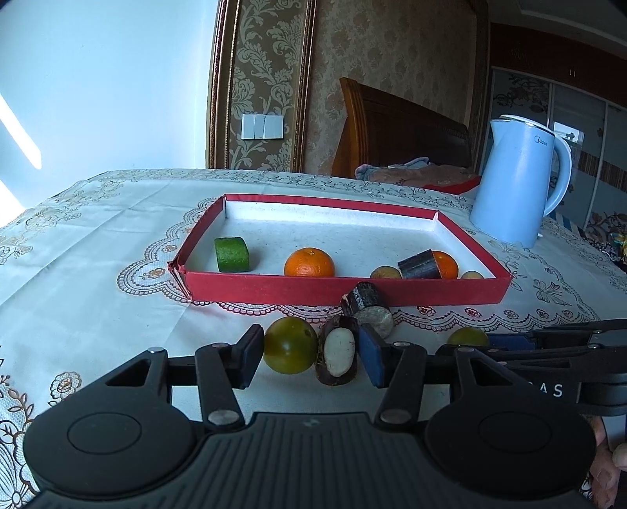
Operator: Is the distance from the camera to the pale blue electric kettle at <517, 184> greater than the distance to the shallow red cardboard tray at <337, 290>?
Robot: yes
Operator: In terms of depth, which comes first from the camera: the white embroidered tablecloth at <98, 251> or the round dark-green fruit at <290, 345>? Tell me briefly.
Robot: The closer one is the round dark-green fruit.
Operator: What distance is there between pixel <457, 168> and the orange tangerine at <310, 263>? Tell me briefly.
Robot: Looks like 196.6 cm.
